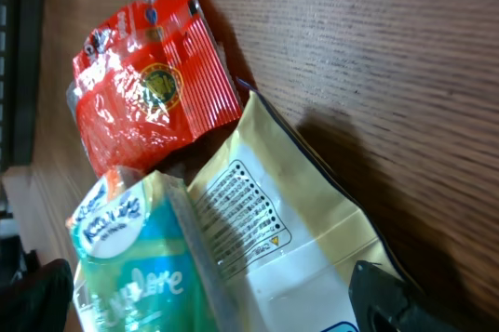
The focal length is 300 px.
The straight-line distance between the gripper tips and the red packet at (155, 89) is 9.9cm.
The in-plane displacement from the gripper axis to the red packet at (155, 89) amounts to 2.9cm to the left and 4.1cm up.
